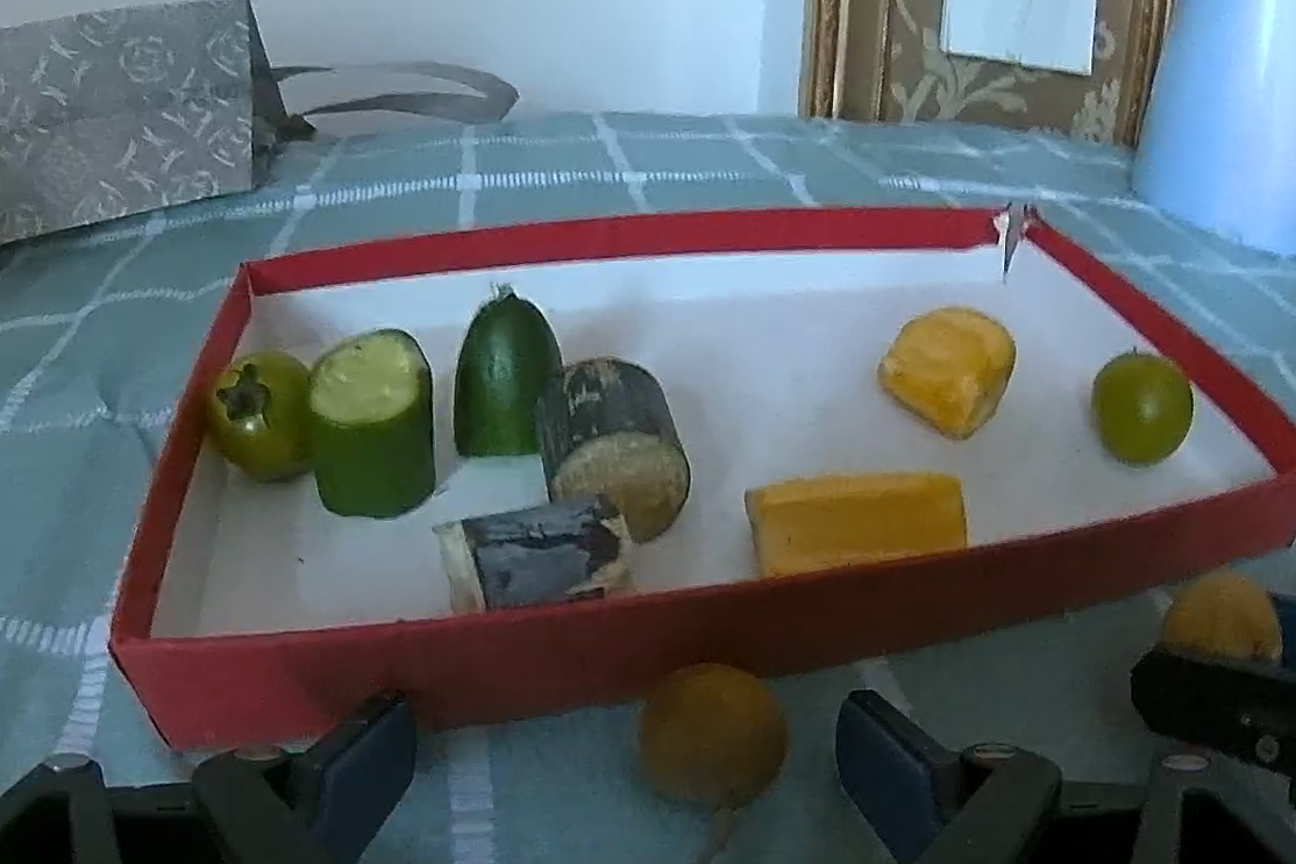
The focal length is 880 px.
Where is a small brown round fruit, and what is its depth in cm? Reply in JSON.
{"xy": [710, 733], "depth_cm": 14.9}
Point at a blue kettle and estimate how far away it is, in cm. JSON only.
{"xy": [1240, 135], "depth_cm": 44.5}
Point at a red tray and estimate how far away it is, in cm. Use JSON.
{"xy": [239, 655], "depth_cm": 14.3}
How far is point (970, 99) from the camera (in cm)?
70.3
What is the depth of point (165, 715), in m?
0.15
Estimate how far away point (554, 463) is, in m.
0.20
